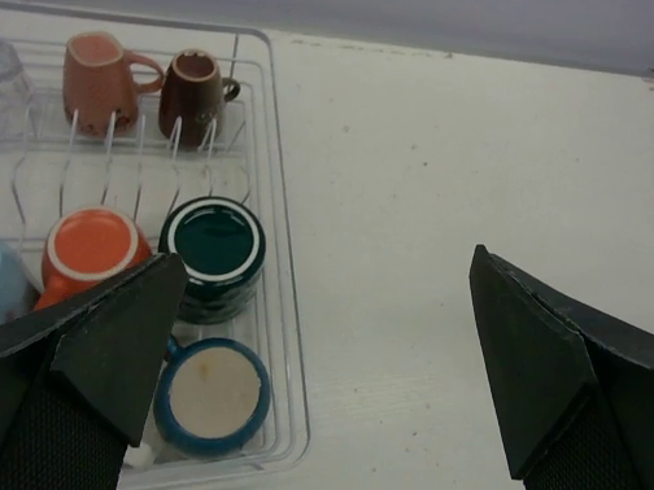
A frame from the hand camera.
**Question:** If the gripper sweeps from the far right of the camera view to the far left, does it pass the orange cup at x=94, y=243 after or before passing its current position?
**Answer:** after

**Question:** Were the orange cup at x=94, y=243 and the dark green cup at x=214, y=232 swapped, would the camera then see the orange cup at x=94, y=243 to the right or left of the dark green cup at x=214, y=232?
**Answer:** right

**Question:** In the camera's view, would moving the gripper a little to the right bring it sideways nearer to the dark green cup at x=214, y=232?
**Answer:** no

